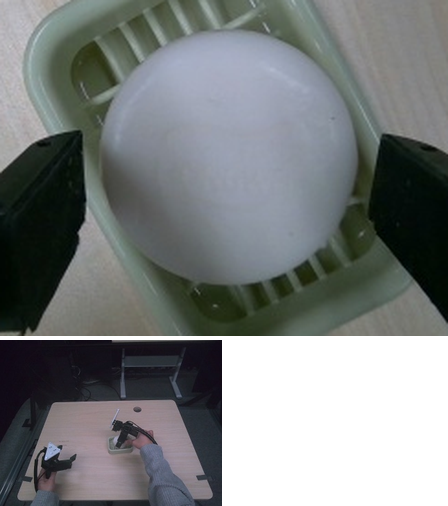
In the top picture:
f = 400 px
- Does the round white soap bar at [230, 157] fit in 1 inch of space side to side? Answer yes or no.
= no
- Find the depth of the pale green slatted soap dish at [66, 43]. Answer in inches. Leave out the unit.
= 4.6
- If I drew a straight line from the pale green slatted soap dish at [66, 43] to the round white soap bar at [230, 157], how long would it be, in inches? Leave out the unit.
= 2.3
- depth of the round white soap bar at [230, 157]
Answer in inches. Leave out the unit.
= 3.7
